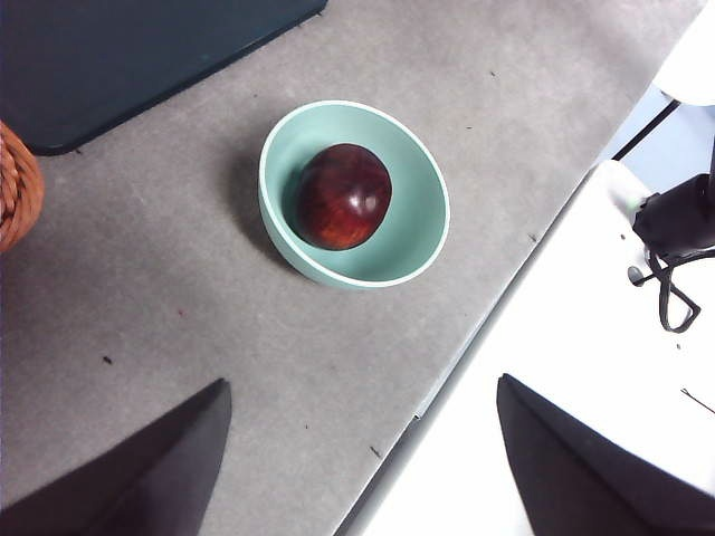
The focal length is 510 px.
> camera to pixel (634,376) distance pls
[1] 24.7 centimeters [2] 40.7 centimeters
[2] 40.7 centimeters
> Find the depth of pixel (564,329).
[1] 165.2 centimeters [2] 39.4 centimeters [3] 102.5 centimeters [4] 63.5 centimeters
[2] 39.4 centimeters
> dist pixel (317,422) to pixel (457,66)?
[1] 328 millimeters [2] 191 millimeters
[1] 328 millimeters
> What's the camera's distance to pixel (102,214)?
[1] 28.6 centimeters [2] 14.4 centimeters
[1] 28.6 centimeters
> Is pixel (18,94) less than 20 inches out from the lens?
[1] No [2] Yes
[2] Yes
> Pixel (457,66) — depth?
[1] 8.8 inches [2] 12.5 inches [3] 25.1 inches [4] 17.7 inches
[4] 17.7 inches
